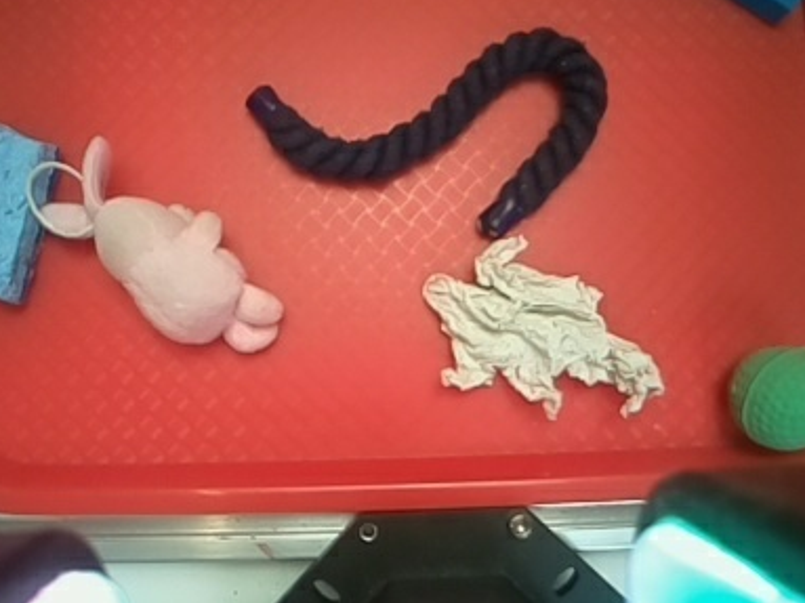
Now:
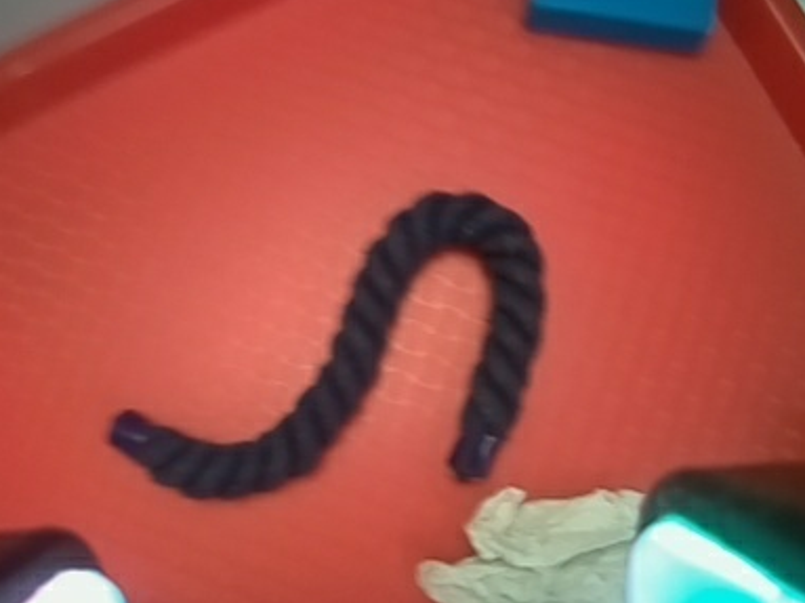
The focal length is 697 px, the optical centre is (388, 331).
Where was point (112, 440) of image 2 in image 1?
[248, 102]
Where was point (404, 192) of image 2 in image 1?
[528, 23]
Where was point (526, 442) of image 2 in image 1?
[539, 225]
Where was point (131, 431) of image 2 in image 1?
[265, 99]
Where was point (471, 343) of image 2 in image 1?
[529, 144]
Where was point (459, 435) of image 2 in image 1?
[494, 201]
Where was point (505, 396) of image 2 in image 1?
[540, 184]
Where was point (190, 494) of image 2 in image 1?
[289, 158]
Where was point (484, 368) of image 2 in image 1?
[532, 162]
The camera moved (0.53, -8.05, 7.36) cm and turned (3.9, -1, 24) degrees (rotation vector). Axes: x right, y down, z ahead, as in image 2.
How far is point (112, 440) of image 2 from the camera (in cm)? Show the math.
Same point in image 1: (248, 102)
Lens distortion: small
With the camera's turn undone = (248, 102) rotated by (-3.9, 1, -24) degrees = (193, 225)
Disparity in y = 225 - 440 = -215 px
Pixels from centre = 225 - 331 = -106 px
Depth = (focal length * move down - pixels from centre * move ahead) / disparity = (697 * (-8.05) - (-106) * 7.36) / (-215) = (-5610.85 - (-780.16)) / (-215) = -4830.69 / (-215) = 22.5 cm
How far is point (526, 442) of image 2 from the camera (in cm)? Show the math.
Same point in image 1: (539, 225)
Lens distortion: small
With the camera's turn undone = (539, 225) rotated by (-3.9, 1, -24) degrees = (504, 217)
Disparity in y = 217 - 442 = -225 px
Pixels from centre = 217 - 331 = -114 px
Depth = (focal length * move down - pixels from centre * move ahead) / disparity = (697 * (-8.05) - (-114) * 7.36) / (-225) = (-5610.85 - (-839.04)) / (-225) = -4771.81 / (-225) = 21.2 cm
